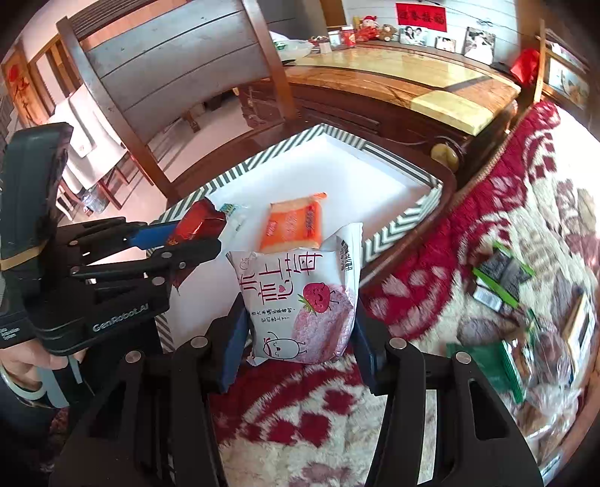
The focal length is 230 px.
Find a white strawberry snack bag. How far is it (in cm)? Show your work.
Location: (300, 295)
Opposite edges: (248, 311), (358, 288)
Size in the image = sqrt((358 - 248)**2 + (311 - 288)**2) = 112 px
Physical size ~ 4.9 cm
Depth = focal length * physical size / size in the image = 230 * 4.9 / 112 = 10.1 cm
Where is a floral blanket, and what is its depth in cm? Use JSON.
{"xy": [292, 425], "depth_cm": 15.5}
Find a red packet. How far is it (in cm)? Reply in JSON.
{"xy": [203, 222], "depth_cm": 15.7}
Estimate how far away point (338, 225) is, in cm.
25.1
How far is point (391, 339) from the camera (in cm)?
7.6
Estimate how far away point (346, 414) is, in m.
0.152
